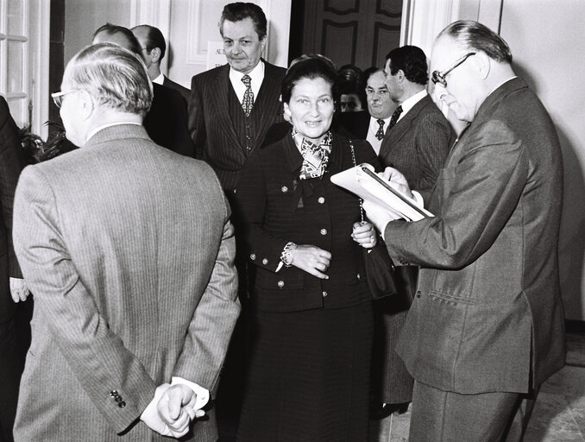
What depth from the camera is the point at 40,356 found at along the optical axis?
171cm

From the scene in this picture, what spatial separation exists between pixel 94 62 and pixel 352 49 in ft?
21.0

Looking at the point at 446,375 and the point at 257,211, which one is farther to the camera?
the point at 257,211

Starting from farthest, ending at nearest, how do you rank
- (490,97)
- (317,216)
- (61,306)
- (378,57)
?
(378,57) > (317,216) > (490,97) > (61,306)

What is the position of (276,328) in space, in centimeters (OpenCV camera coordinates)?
(-6, 42, 281)

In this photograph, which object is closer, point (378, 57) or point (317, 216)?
point (317, 216)

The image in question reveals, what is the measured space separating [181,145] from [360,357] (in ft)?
4.91

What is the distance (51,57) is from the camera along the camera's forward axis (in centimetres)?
561

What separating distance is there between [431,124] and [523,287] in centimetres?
173

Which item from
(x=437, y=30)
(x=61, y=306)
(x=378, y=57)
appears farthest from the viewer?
(x=378, y=57)

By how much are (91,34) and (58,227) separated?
4581mm

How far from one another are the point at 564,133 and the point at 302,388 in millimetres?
3410

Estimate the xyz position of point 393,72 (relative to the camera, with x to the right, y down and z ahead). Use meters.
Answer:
(0.58, -0.86, 4.14)

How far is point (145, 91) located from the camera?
177 centimetres

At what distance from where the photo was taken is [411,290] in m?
3.77

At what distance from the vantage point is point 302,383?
2809 mm

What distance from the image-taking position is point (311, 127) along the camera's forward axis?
9.10 feet

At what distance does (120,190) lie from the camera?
1.67 meters

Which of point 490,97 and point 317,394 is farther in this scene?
point 317,394

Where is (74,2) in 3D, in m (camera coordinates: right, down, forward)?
(-1.74, -1.75, 5.74)

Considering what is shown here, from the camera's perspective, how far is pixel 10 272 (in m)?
2.84

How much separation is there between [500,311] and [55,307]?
4.05ft

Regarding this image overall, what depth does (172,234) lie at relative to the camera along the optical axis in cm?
175
